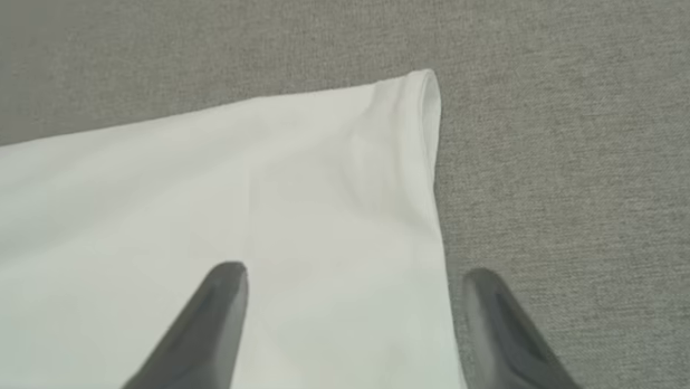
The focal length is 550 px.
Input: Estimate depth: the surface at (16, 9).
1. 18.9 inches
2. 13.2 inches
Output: 2
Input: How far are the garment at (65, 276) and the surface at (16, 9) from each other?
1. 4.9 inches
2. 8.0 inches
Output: 2
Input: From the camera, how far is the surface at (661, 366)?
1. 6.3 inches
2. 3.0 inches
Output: 1
